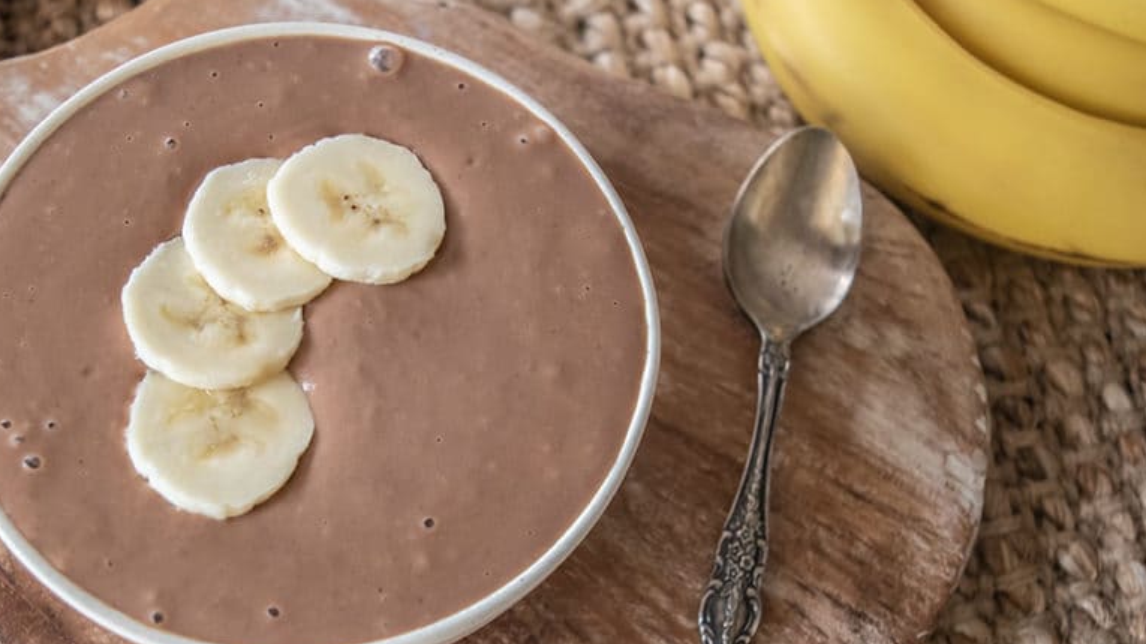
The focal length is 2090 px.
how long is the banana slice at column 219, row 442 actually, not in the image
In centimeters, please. 3.3 centimeters
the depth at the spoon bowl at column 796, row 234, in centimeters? 43.0 centimeters
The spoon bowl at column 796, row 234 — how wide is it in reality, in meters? 0.028 meters
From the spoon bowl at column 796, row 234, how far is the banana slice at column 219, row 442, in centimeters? 13.2 centimeters
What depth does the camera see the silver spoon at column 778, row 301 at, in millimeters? 427 millimeters
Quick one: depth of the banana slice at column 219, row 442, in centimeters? 37.7 centimeters
